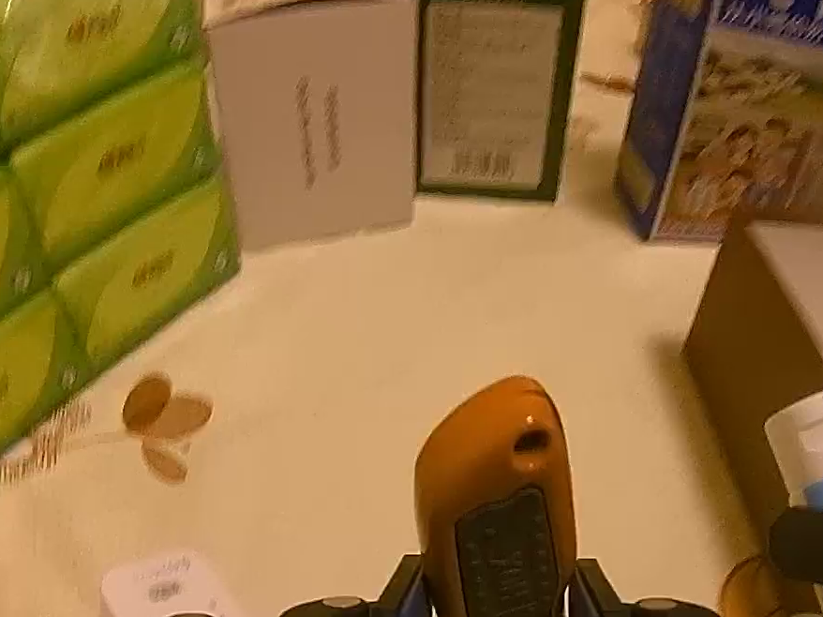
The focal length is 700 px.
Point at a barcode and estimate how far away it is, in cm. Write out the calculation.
Location: (487, 164)
Edges: (453, 163), (513, 165)
Span in the image = √((513 − 453)² + (165 − 163)²) = 60 px
Real span ≈ 4.7 cm
Depth = focal length × real span ÷ span in the image = 700 × 4.7 ÷ 60 = 54.8 cm
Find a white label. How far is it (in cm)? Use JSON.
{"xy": [487, 75], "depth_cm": 47.2}
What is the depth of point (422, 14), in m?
0.434
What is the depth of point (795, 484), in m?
0.173
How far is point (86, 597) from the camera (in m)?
0.301
